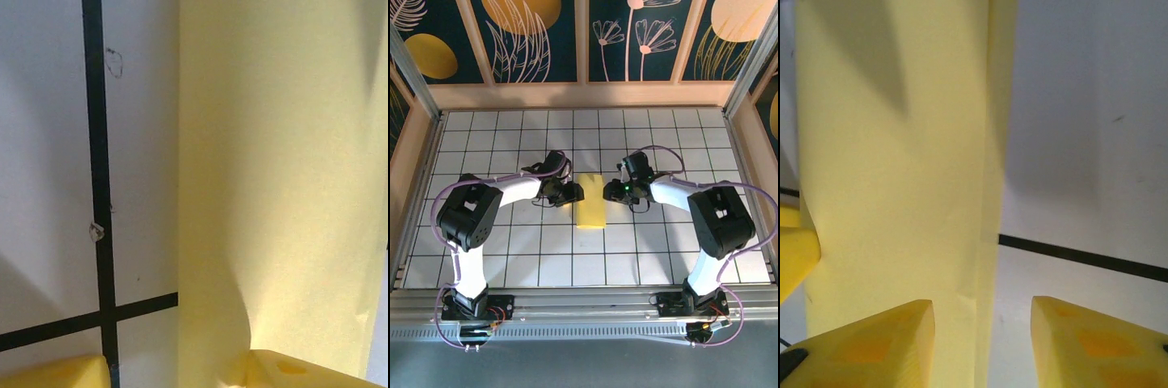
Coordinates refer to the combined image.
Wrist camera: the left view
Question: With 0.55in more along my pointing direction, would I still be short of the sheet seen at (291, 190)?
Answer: yes

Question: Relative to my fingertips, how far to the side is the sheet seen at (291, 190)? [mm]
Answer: 32mm right

